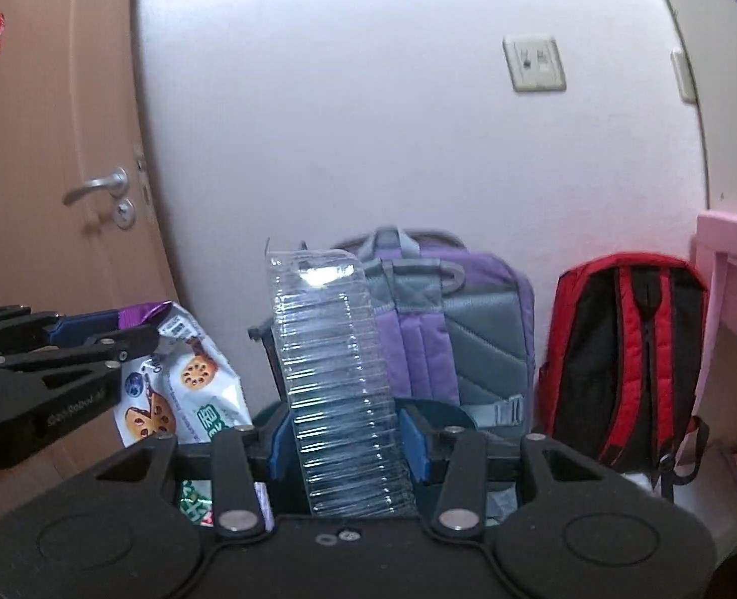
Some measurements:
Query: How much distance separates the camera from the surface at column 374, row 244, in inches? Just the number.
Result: 15.4
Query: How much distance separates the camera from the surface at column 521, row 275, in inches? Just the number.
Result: 14.9
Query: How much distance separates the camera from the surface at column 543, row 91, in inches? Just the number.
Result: 17.4
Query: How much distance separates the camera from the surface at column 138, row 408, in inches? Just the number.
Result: 7.7
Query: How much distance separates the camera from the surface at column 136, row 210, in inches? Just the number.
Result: 22.9
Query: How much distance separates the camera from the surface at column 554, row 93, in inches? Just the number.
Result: 17.3
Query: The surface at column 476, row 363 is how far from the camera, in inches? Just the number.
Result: 15.8
